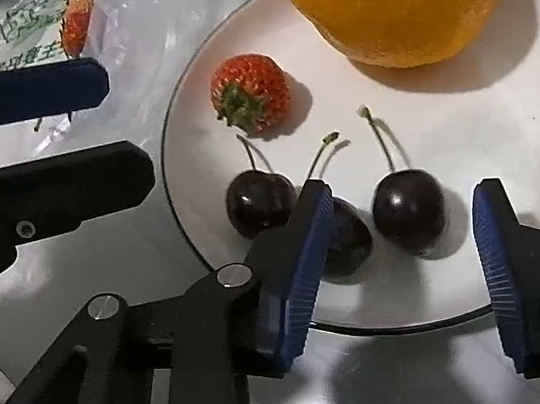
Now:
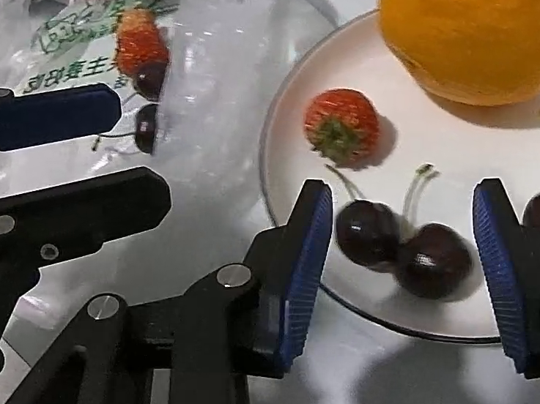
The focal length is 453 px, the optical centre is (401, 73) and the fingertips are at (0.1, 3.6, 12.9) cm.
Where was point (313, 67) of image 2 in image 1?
[228, 35]
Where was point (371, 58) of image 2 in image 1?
[292, 23]
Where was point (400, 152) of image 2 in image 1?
[312, 120]
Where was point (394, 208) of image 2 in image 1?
[292, 179]
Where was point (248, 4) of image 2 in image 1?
out of view
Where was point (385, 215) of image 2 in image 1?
[278, 186]
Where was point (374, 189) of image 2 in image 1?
[281, 160]
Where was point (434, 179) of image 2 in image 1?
[342, 148]
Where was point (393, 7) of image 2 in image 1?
out of view
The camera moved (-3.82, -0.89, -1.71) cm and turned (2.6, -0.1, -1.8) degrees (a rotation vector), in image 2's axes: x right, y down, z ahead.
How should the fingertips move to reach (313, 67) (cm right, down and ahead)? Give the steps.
Match in image 1: (228, 35)
Lens distortion: too large to triangulate
Depth by eye ≈ 22.7 cm
Right of the camera = (x - centre x) × depth / focal length = (313 - 401) × 22.7 / 453 = -4.4 cm
Down from the camera = (y - centre y) × depth / focal length = (67 - 73) × 22.7 / 453 = -0.3 cm
Offset = (right, down, depth) - fingertips = (-4.4, -0.3, 22.7) - (0.1, 3.6, 12.9) = (-4.5, -3.9, 9.8) cm
Would closing now pinch that exact spot? no
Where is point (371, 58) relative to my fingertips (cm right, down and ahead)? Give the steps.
Match in image 1: (292, 23)
Lens distortion: small
Without the rotation = (292, 23) rotated by (-2.6, 0.1, 1.8) degrees = (295, 40)
Disparity in x = 295 - 371 = -76 px
Pixels from centre = 295 - 401 = -106 px
Depth = (focal length × move right - pixels from centre × move ahead) / disparity = (453 × (-3.82) - (-106) × (-1.71)) / (-76) = (-1730.46 - 181.26) / (-76) = -1911.72 / (-76) = 25.2 cm
Right of the camera = (x - centre x) × depth / focal length = (371 - 401) × 25.2 / 453 = -1.7 cm
Down from the camera = (y - centre y) × depth / focal length = (58 - 73) × 25.2 / 453 = -0.8 cm
Offset = (right, down, depth) - fingertips = (-1.7, -0.8, 25.2) - (0.1, 3.6, 12.9) = (-1.8, -4.4, 12.3) cm
Would closing now pinch that exact spot? no
